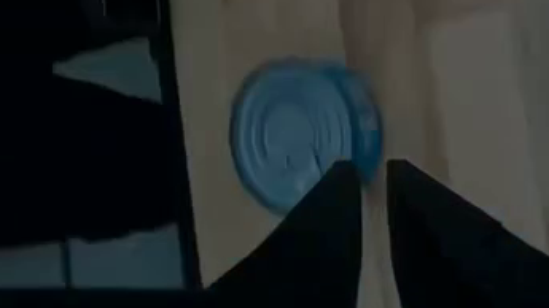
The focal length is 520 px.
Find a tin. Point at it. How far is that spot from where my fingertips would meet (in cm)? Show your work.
Where the fingertips would meet: pixel (369, 176), depth ≈ 10.9 cm
Tin: pixel (295, 130), depth ≈ 27.6 cm
Ahead = object depth - fingertip depth = 27.6 - 10.9 = 16.7 cm
Right of the fingertips ≈ -2.3 cm
Down from the fingertips ≈ 0.4 cm
Straight-line distance = sqrt(ahead^2 + right^2 + down^2) = sqrt(16.7^2 + (-2.3)^2 + 0.4^2) = 16.9 cm
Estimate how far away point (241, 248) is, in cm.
34.8
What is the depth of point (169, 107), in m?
0.39
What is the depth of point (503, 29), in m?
0.24
